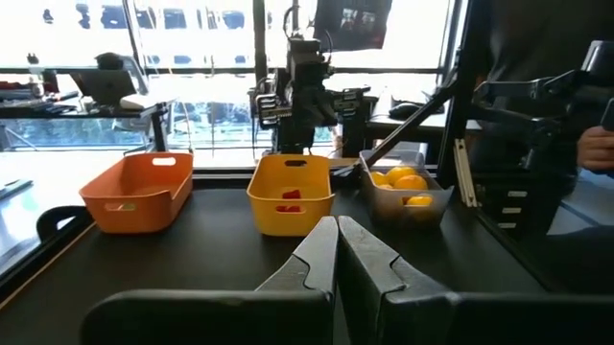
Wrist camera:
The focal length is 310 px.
The camera sees the spot at (219, 92) at a depth of 110.0 inches.
Of the spot at (224, 72) and the spot at (524, 177), the shallower in depth is the spot at (524, 177).
In this photo, of the spot at (204, 94) and the spot at (68, 220), the more distant one is the spot at (204, 94).
The distance of the spot at (204, 94) from the spot at (224, 72) is about 10.6 inches.
